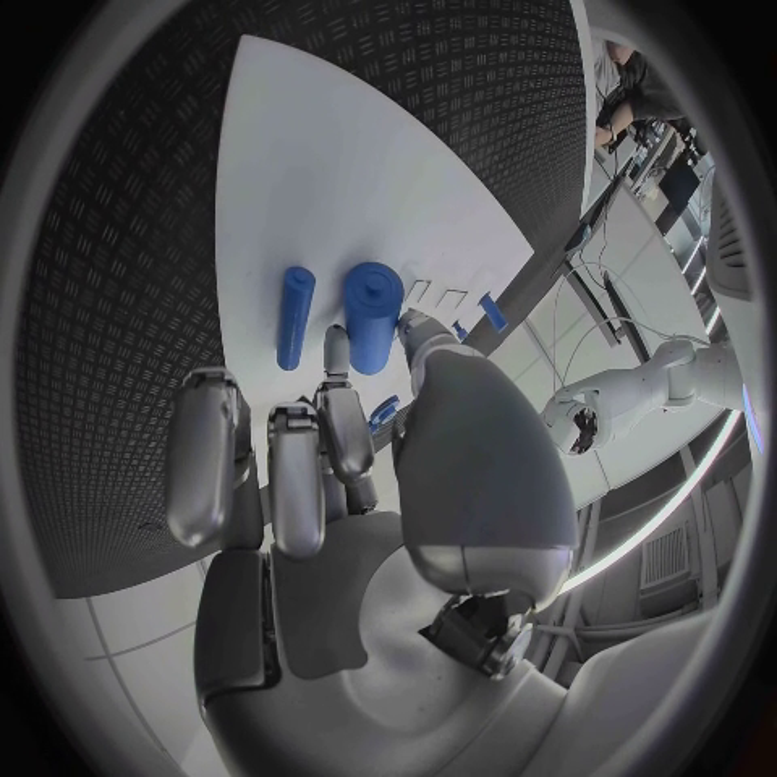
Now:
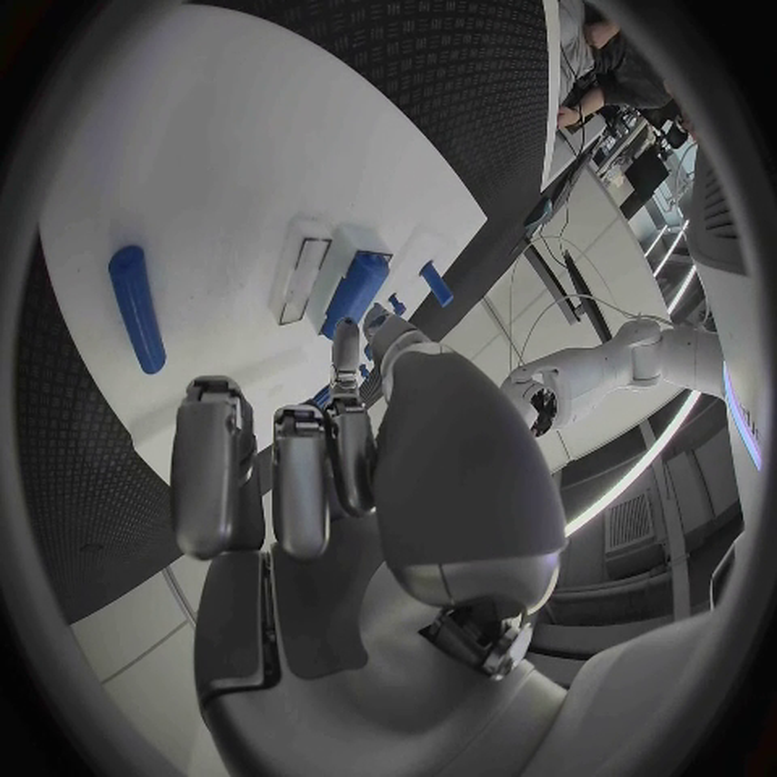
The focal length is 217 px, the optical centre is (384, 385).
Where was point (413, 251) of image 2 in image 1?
[476, 286]
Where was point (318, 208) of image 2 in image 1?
[421, 255]
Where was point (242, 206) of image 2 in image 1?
[376, 251]
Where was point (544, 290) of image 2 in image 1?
[585, 313]
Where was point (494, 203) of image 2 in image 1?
[539, 234]
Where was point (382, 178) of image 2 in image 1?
[464, 233]
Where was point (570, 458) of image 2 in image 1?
[610, 487]
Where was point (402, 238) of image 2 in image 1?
[467, 275]
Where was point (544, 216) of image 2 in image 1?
[584, 240]
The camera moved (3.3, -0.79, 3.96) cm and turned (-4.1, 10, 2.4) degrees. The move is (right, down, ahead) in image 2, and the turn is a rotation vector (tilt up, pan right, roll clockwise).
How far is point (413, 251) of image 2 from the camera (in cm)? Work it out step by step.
In image 1: (476, 286)
Lens distortion: too large to triangulate
Estimated depth: about 19.8 cm
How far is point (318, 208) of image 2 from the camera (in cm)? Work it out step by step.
In image 1: (421, 255)
Lens distortion: too large to triangulate
Estimated depth: about 9.7 cm
